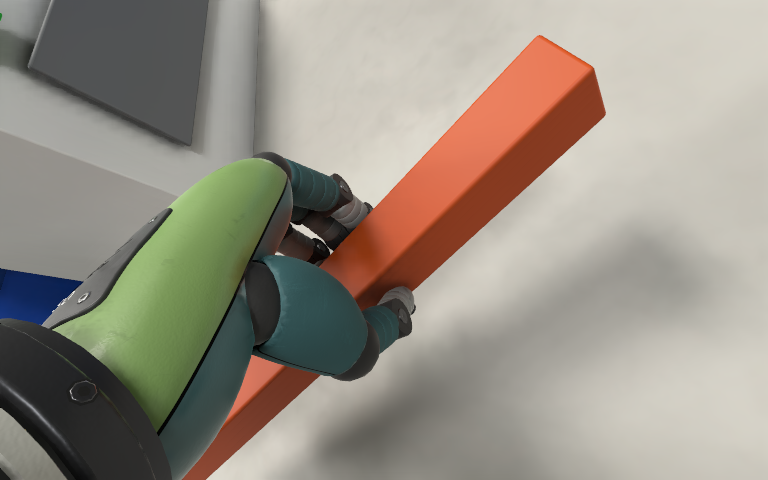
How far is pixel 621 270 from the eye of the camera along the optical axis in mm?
205

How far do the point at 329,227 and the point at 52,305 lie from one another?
9.142ft

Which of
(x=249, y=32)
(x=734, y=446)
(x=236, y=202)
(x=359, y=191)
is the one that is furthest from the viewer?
(x=249, y=32)

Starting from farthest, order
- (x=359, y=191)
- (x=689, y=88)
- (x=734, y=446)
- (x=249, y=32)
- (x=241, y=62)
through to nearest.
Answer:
(x=249, y=32) > (x=241, y=62) > (x=359, y=191) > (x=689, y=88) > (x=734, y=446)

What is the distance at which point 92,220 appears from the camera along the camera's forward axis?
369mm

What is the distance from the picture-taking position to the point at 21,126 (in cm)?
26.0

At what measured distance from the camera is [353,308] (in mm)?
116

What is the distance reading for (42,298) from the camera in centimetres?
216.8

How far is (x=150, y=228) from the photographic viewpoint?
0.096 metres

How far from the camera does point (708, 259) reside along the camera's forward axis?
186mm

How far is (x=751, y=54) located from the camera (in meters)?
0.200

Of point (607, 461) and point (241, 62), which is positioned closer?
point (607, 461)

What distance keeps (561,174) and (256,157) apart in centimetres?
18.8

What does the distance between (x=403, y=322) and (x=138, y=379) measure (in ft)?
0.355

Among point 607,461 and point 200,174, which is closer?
point 607,461

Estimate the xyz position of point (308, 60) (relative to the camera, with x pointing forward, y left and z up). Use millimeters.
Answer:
(433, 87, 206)

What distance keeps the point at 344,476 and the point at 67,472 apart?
252 millimetres

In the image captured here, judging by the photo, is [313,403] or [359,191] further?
[359,191]

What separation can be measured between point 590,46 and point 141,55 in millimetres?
369

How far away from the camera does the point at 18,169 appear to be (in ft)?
0.945

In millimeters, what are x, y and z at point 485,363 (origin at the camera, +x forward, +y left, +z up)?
(232, -62, -76)

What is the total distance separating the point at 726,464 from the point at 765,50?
8.09 inches

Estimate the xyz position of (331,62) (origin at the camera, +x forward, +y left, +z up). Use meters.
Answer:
(0.407, 0.057, 0.192)
